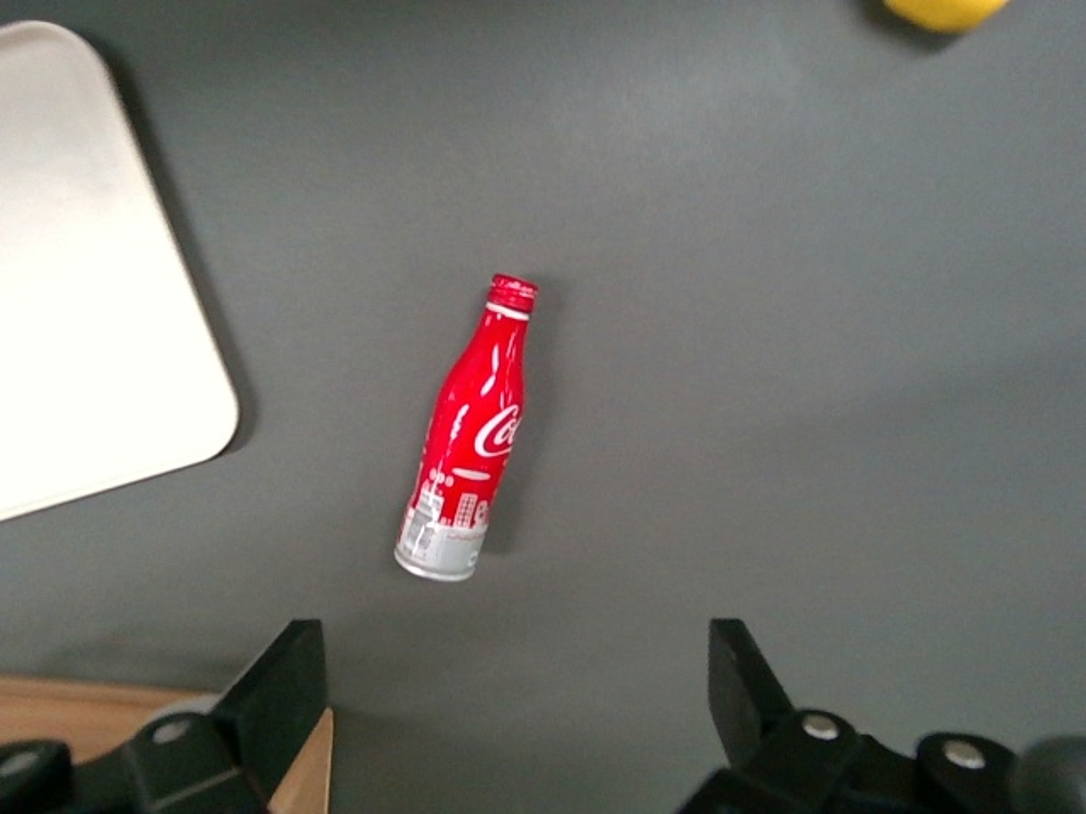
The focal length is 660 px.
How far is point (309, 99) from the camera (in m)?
0.393
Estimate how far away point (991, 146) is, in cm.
41.1
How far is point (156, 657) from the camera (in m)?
0.448
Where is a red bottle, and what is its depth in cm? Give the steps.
Location: (481, 399)
Edge pixels: (426, 577), (518, 281)
Span in pixels = sqrt((518 - 426)^2 + (577 - 281)^2) = 310 px
Physical span ≈ 18.1 cm
Depth = focal length * physical span / span in pixels = 660 * 18.1 / 310 = 38.5 cm
